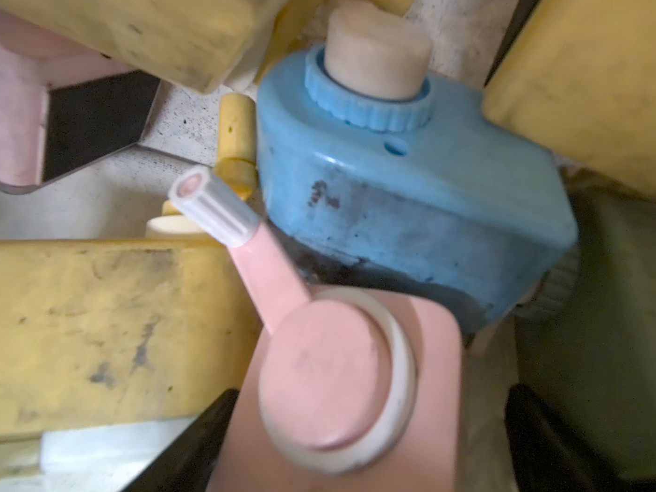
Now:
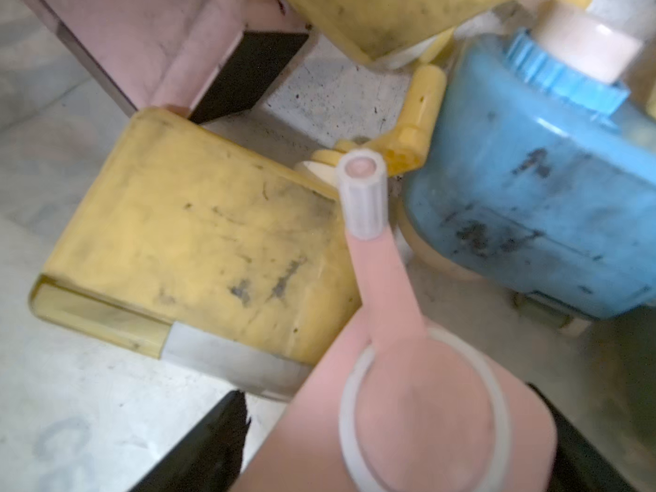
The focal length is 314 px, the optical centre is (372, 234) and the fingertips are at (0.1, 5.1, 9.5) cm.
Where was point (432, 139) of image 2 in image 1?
[256, 165]
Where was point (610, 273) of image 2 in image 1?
[449, 292]
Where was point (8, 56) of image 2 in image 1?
out of view
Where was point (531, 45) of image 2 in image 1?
[311, 69]
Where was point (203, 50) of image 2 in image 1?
[13, 115]
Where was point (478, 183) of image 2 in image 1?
[288, 216]
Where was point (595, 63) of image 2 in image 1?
[371, 81]
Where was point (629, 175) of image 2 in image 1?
[412, 201]
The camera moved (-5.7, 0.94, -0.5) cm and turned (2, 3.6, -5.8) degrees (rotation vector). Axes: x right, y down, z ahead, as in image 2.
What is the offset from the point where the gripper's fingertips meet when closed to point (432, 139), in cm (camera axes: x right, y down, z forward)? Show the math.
In image 1: (256, 165)
Lens distortion: small
With the camera's turn undone = (256, 165) rotated by (-2, -3.6, 5.8) degrees = (241, 162)
Disparity in x = 241 − 432 = -191 px
Pixels from centre = 241 − 372 = -131 px
Depth = (focal length × move right − pixels from centre × move ahead) ÷ disparity = (314 × (-5.7) − (-131) × (-0.5)) ÷ (-191) = (-1789.8 − 65.5) ÷ (-191) = -1855.3 ÷ (-191) = 9.7 cm
Right of the camera ≈ 1.9 cm
Down from the camera ≈ -2.7 cm
Offset = (right, down, depth) − fingertips = (1.9, -2.7, 9.7) − (0.1, 5.1, 9.5) = (1.8, -7.8, 0.2) cm
Is that point where the fingertips would close? no
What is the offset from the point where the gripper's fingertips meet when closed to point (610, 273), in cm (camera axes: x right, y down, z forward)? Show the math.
In image 1: (449, 292)
Lens distortion: small
With the camera's turn undone = (449, 292) rotated by (-2, -3.6, 5.8) degrees = (422, 309)
Disparity in x = 422 − 610 = -188 px
Pixels from centre = 422 − 372 = 50 px
Depth = (focal length × move right − pixels from centre × move ahead) ÷ disparity = (314 × (-5.7) − 50 × (-0.5)) ÷ (-188) = (-1789.8 − (-25)) ÷ (-188) = -1764.8 ÷ (-188) = 9.4 cm
Right of the camera = (x − centre x) × depth ÷ focal length = (610 − 372) × 9.4 ÷ 314 = 7.1 cm
Down from the camera = (y − centre y) × depth ÷ focal length = (273 − 234) × 9.4 ÷ 314 = 1.2 cm
Offset = (right, down, depth) − fingertips = (7.1, 1.2, 9.4) − (0.1, 5.1, 9.5) = (7.0, -3.9, -0.1) cm
Is that point where the fingertips would close? no
